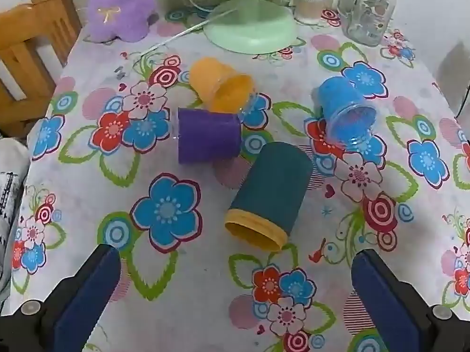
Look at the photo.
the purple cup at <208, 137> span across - 0.07 meters
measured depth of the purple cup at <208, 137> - 0.32 meters
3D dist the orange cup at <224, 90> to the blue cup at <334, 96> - 0.14 meters
